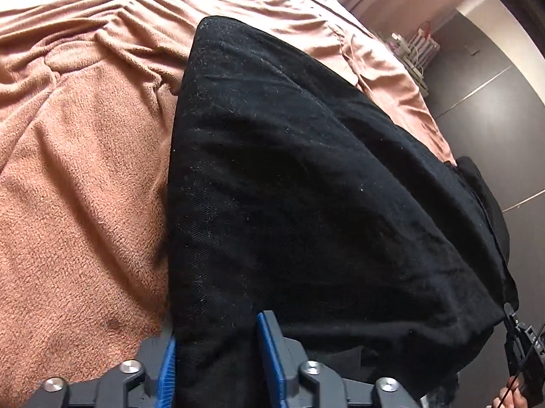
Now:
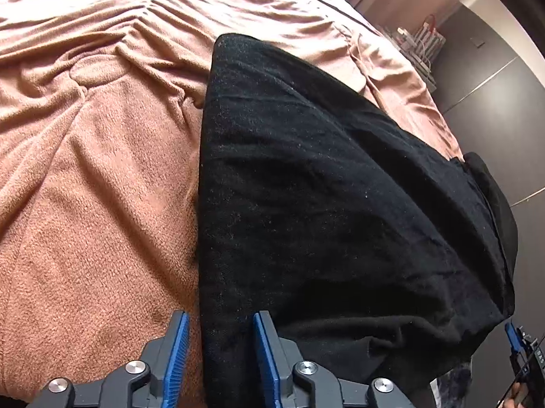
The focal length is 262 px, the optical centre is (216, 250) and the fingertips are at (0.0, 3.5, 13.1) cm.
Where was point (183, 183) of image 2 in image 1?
[151, 173]
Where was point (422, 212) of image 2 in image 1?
[421, 208]
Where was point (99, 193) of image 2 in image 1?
[57, 182]
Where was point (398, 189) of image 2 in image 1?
[396, 182]
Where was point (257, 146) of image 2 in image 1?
[239, 131]
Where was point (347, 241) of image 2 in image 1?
[340, 241]
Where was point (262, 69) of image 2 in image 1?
[247, 50]
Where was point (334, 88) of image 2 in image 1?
[326, 76]
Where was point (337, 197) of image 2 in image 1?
[331, 192]
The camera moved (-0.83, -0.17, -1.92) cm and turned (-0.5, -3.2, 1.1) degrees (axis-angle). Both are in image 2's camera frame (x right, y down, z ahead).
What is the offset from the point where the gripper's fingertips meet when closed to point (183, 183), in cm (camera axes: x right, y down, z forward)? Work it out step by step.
Match in image 1: (151, 173)
Lens distortion: too large to triangulate
Depth ≈ 15.2 cm
Right of the camera = (x − centre x) × depth ÷ focal length = (183 − 216) × 15.2 ÷ 262 = -1.9 cm
Down from the camera = (y − centre y) × depth ÷ focal length = (183 − 250) × 15.2 ÷ 262 = -3.9 cm
Offset = (right, down, depth) − fingertips = (-1.9, -3.9, 15.2) − (0.0, 3.5, 13.1) = (-1.9, -7.4, 2.1) cm
If I closed now, would that point be between the fingertips? no
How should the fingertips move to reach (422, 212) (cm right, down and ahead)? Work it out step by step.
Match in image 1: (421, 208)
Lens distortion: too large to triangulate
Depth ≈ 17.1 cm
Right of the camera ≈ 17.6 cm
Down from the camera ≈ -3.2 cm
Offset = (right, down, depth) − fingertips = (17.6, -3.2, 17.1) − (0.0, 3.5, 13.1) = (17.6, -6.7, 4.0) cm
If I closed now, would that point be between the fingertips? no
